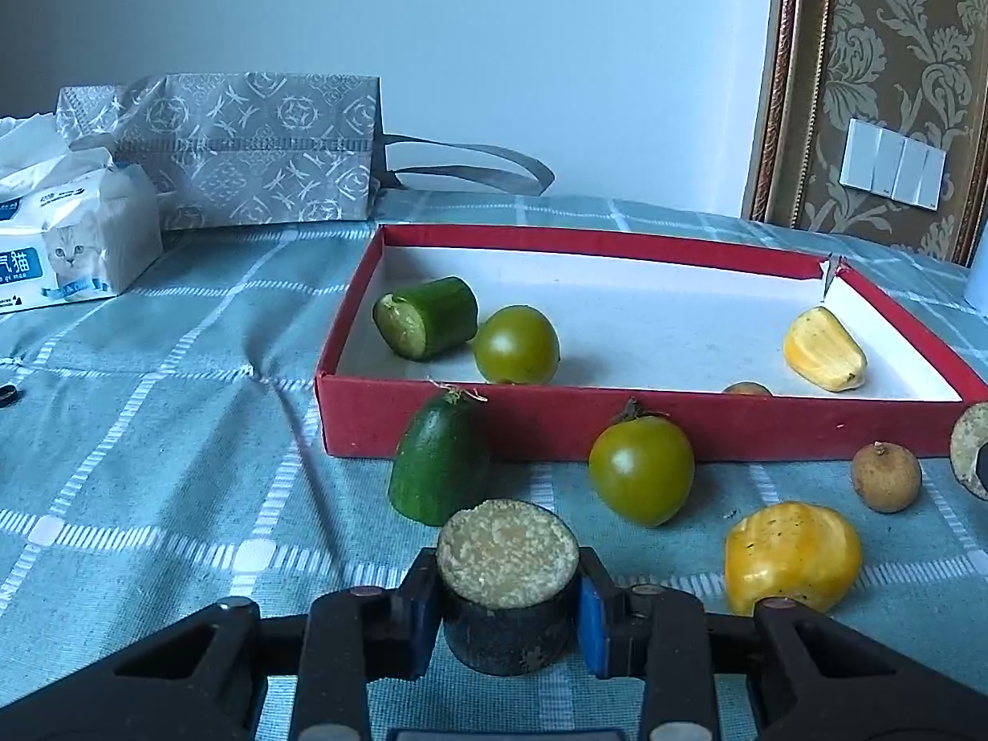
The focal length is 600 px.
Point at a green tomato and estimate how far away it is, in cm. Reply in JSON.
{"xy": [514, 346], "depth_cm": 24.0}
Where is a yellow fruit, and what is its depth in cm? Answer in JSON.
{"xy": [823, 353], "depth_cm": 28.4}
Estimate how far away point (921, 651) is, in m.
0.15
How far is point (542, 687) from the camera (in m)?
0.14
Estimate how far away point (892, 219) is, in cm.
66.5
